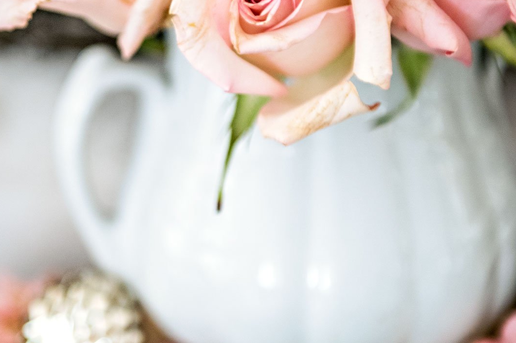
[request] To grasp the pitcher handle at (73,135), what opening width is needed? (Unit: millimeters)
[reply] 32 mm
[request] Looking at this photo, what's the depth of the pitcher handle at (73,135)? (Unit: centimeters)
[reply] 42 cm
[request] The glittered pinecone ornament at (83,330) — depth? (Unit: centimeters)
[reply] 42 cm
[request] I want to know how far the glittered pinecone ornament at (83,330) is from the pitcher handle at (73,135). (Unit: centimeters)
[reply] 7 cm
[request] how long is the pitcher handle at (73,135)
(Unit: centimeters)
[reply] 7 cm
